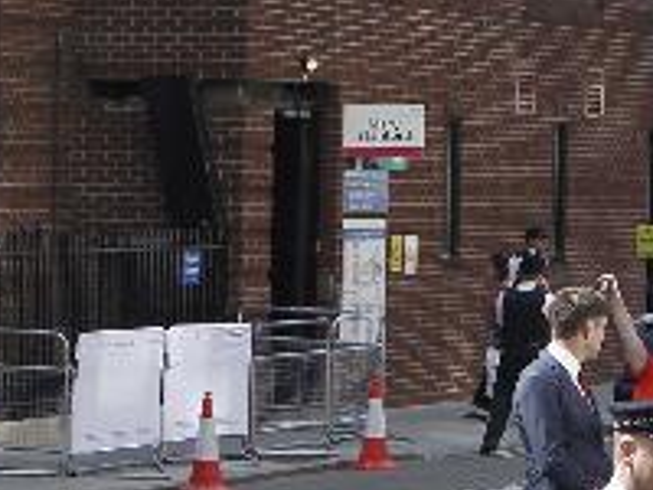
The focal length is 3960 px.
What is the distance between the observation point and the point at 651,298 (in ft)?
137

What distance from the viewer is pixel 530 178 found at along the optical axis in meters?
42.0

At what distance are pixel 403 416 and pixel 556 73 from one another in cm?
622

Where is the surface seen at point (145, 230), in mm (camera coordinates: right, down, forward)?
(-1558, -126, 34044)

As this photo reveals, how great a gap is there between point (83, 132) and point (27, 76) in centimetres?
122

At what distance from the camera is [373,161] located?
120 ft

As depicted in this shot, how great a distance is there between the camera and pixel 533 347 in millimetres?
32682

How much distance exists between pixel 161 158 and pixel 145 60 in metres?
0.87

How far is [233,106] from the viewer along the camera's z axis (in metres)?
35.0

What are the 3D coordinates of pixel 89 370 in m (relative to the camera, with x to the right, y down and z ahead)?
(-1.71, 0.91, 28.51)

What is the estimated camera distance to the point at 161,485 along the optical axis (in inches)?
1114

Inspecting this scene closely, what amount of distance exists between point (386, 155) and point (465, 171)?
3280 millimetres

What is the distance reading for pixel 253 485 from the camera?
29.2 m

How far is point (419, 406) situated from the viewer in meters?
39.0

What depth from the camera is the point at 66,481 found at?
1114 inches

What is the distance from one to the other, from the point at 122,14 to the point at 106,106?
83 centimetres

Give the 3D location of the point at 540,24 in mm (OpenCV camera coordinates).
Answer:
(2262, -2332, 41946)
